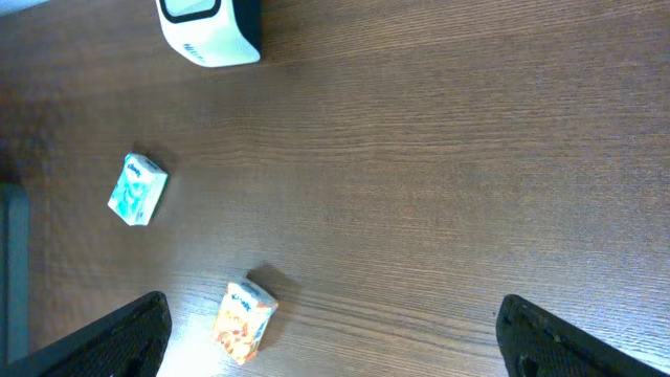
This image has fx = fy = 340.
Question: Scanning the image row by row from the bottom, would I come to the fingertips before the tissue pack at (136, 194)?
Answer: yes

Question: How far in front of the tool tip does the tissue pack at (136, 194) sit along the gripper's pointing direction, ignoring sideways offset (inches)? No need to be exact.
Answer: 11

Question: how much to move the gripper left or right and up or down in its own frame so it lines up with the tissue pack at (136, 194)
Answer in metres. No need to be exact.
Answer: left: 0.24, down: 0.10

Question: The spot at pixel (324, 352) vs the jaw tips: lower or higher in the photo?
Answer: lower

